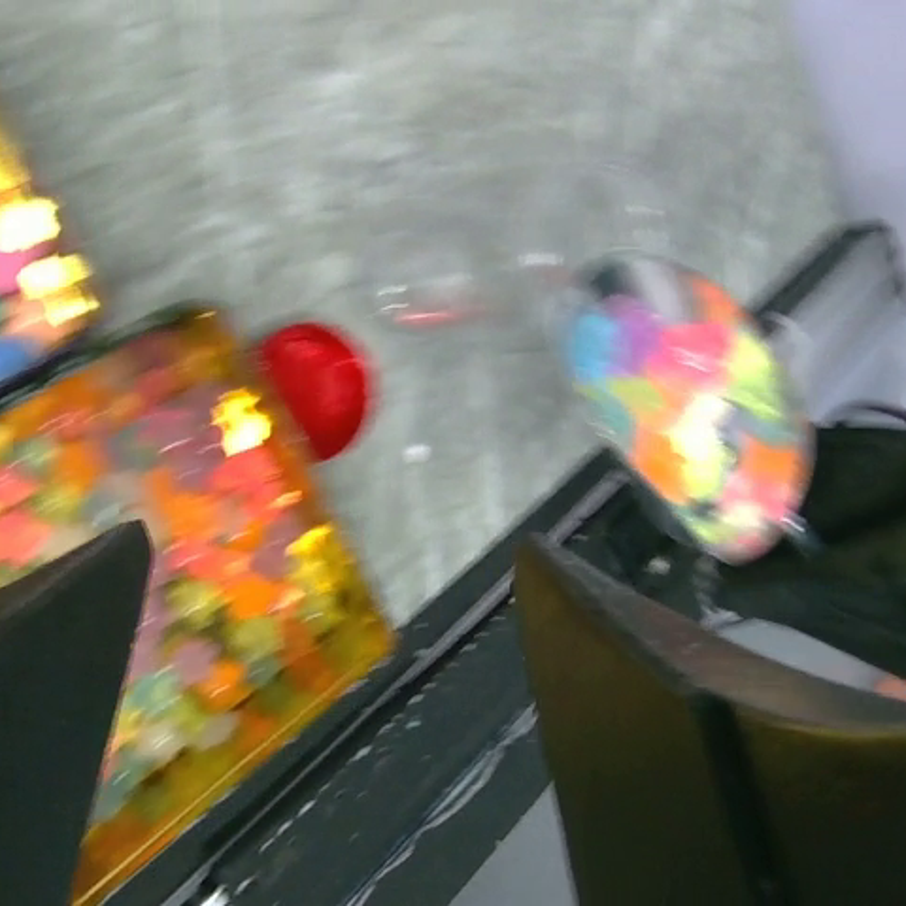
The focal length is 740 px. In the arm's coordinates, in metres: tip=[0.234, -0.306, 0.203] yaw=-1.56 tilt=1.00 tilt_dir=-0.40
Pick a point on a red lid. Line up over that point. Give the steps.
Red lid: pixel (316, 369)
Spot straight below the gripper: (121, 499)
Error right in the image: about 0.088 m
Error up in the image: about 0.059 m
Image right, in the arm's axes = (cos(yaw), sin(yaw)) = (cos(-1.56), sin(-1.56)) = (0.011, -1.000)
Image up, in the arm's axes = (-sin(yaw), cos(yaw)) = (1.000, 0.011)
Move = error right * image right + error up * image up = 0.088 * (0.011, -1.000) + 0.059 * (1.000, 0.011) = (0.060, -0.087) m
Goal = tip + move = (0.234, -0.306) + (0.060, -0.087) = (0.294, -0.393) m
Distance to move = sqrt(0.060^2 + (-0.087)^2) = 0.106 m
Lined up before the move (within 0.02 m)? 0.106 >= 0.02, so no
